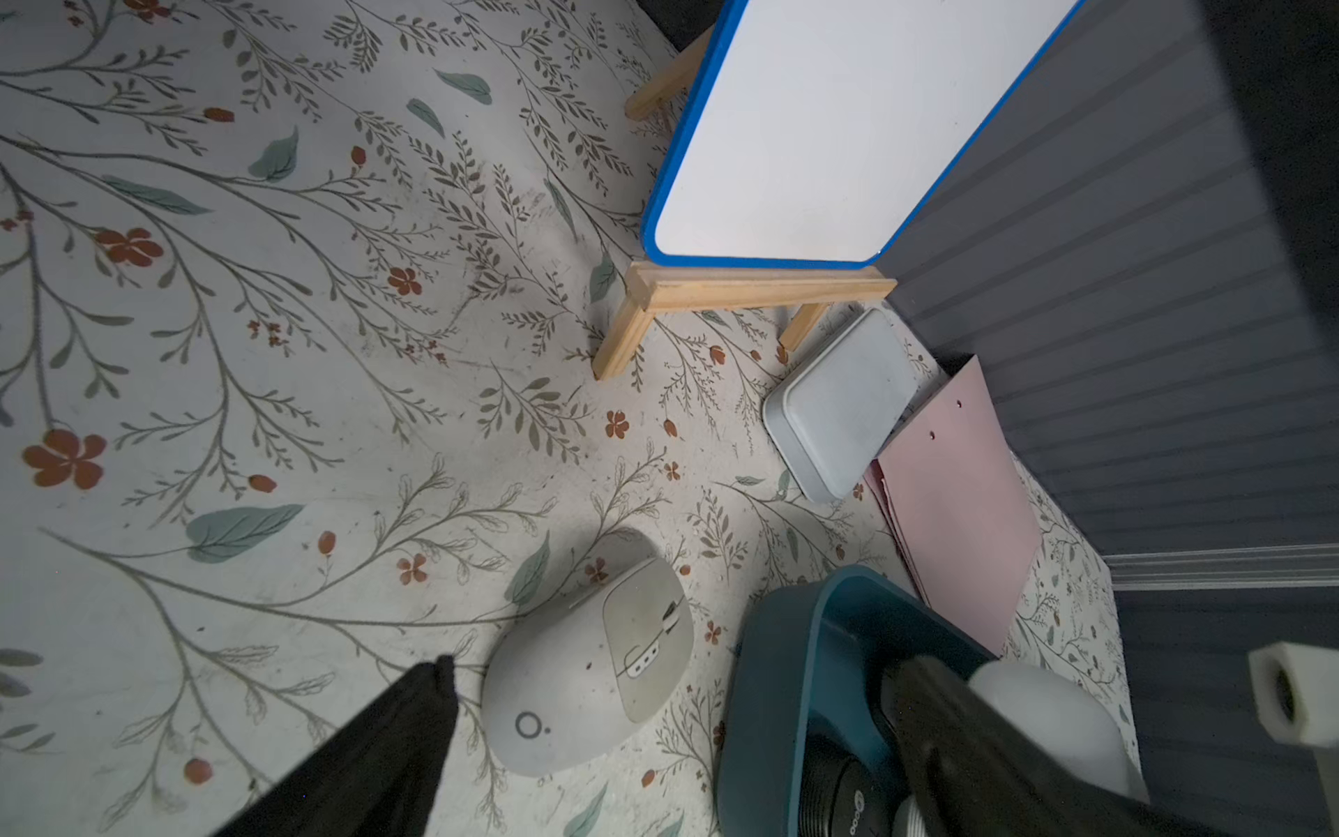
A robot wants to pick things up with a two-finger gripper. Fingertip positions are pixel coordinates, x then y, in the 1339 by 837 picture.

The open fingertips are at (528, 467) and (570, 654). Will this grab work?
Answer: No

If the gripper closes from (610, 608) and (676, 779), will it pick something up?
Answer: No

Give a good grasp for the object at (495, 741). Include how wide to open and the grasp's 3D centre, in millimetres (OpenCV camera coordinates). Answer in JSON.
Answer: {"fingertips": [[565, 565], [629, 745]], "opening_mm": 85, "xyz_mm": [-34, 106, 226]}

